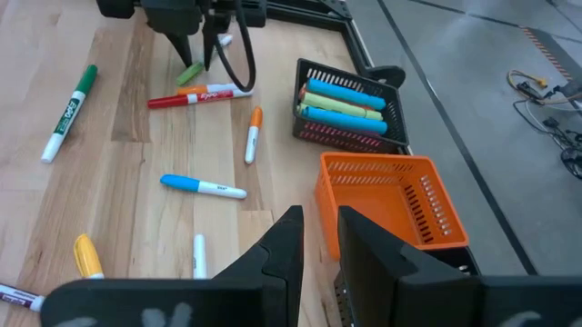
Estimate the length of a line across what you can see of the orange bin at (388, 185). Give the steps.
Real size ≈ 15.4 cm
Edge pixels: (318, 207), (448, 194)
Apparent size = √((448 − 318)² + (207 − 194)²) = 131 px
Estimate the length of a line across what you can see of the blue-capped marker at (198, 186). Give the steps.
Real size ≈ 8.8 cm
Edge pixels: (160, 178), (244, 197)
Apparent size = √((244 − 160)² + (197 − 178)²) = 86 px
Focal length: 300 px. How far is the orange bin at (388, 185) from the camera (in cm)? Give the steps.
Distance = focal length × real size ÷ apparent size = 300 × 15.4 ÷ 131 = 35.3 cm
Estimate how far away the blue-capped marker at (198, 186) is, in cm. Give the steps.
Distance = focal length × real size ÷ apparent size = 300 × 8.8 ÷ 86 = 30.7 cm
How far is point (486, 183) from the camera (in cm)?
180.7
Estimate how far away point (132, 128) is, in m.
0.330
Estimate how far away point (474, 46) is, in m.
2.837
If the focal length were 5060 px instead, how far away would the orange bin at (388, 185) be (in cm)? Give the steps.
Distance = focal length × real size ÷ apparent size = 5060 × 15.4 ÷ 131 = 594.8 cm
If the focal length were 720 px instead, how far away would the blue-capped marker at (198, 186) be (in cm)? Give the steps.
Distance = focal length × real size ÷ apparent size = 720 × 8.8 ÷ 86 = 73.7 cm
